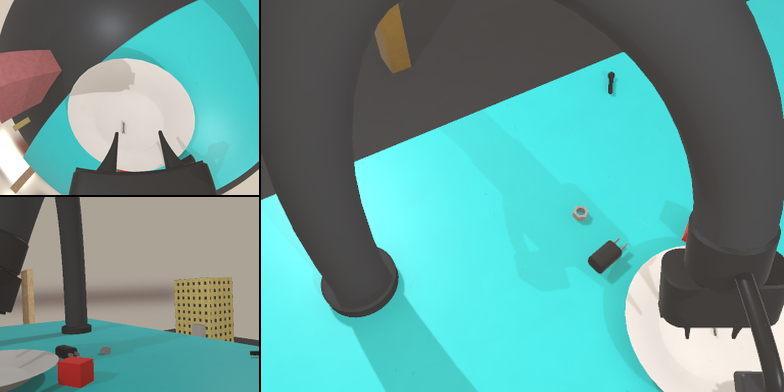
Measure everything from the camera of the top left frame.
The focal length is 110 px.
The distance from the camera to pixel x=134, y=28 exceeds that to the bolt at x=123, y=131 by 29.4 inches.
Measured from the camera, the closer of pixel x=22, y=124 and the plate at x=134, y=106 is the plate at x=134, y=106.
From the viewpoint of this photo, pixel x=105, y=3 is 34.0 inches away.
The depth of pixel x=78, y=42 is 41.7 inches.
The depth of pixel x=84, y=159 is 9.5 inches.
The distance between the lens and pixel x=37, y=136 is 10.8 inches.
